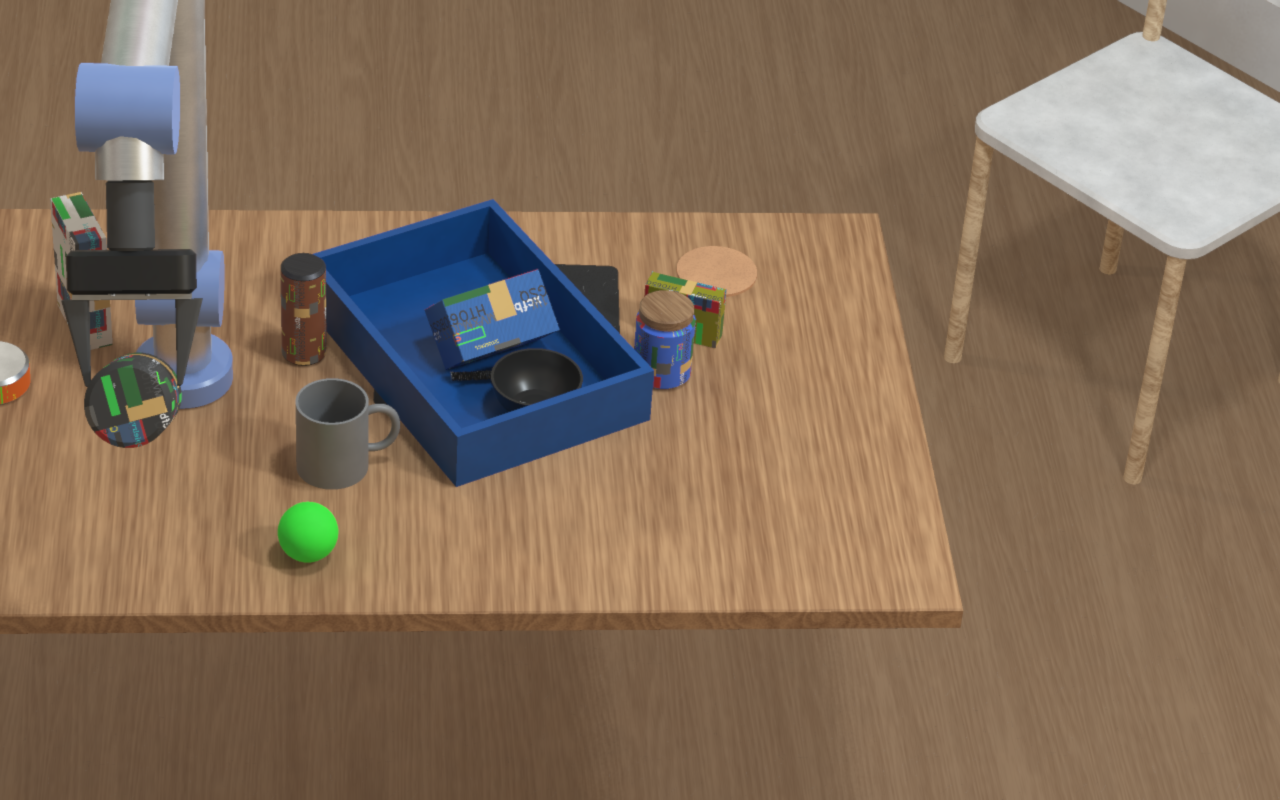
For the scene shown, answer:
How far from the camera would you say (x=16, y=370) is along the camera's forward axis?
374.7 centimetres

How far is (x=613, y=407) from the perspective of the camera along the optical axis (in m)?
3.750

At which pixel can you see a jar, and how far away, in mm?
[132, 400], 3158 mm

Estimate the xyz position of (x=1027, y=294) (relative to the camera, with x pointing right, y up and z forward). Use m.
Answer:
(0.638, 0.174, 5.328)

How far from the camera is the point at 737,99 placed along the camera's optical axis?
18.781ft

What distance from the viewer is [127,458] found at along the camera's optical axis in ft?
12.110

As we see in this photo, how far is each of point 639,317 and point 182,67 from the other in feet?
2.057

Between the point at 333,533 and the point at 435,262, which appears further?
the point at 435,262

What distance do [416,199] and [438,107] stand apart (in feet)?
0.911

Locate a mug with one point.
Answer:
[336,433]

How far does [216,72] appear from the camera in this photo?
569.7 cm

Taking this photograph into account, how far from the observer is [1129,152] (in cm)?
485.0

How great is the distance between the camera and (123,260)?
319.1 cm

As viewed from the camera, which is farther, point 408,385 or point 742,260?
point 742,260

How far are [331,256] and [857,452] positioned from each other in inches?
26.66

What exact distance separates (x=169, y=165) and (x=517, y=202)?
1875mm

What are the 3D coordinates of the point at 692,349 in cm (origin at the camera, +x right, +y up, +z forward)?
(6.2, 6.0, 383.1)

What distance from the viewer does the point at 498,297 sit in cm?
381.9

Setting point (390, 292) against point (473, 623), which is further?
point (390, 292)
